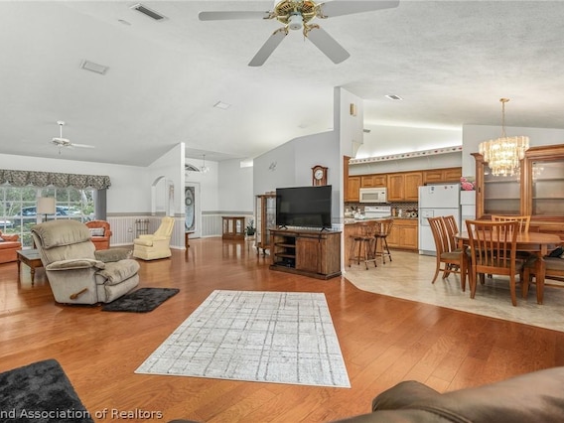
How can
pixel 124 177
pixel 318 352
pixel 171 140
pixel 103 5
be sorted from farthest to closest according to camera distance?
pixel 124 177 > pixel 171 140 > pixel 103 5 > pixel 318 352

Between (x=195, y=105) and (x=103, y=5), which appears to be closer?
(x=103, y=5)

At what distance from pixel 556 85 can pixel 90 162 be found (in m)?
9.77

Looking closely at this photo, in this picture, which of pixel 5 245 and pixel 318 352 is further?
pixel 5 245

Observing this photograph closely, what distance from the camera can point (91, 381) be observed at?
203 cm

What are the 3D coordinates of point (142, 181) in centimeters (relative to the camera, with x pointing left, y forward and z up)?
(449, 956, 97)

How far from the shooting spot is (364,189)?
870cm

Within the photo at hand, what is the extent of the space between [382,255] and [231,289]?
3.55m

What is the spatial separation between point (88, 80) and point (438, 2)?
4.94 m

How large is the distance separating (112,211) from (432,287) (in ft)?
27.9

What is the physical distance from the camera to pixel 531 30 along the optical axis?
102 inches

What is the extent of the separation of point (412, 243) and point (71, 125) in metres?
8.13

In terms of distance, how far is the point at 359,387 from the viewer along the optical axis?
79.5 inches

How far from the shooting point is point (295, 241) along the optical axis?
554cm

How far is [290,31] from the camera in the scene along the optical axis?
324 cm

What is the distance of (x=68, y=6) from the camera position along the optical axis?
334 cm

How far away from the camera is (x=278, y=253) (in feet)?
19.0

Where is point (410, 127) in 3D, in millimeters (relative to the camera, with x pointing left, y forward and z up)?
(-3049, 7375, 1998)

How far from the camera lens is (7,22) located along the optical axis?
3.47 metres

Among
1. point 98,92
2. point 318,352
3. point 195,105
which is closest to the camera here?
point 318,352

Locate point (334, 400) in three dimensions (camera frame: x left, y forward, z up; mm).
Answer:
(-317, 1880, -1161)

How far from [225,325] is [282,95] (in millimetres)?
4591

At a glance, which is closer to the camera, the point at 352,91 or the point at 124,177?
the point at 352,91
